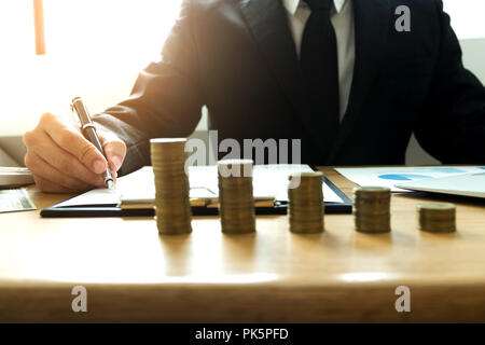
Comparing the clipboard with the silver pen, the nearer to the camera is the clipboard.
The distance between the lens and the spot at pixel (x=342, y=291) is 369 mm.
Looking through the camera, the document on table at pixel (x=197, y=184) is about 569 mm away.
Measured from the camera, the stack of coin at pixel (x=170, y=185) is 445 mm away.
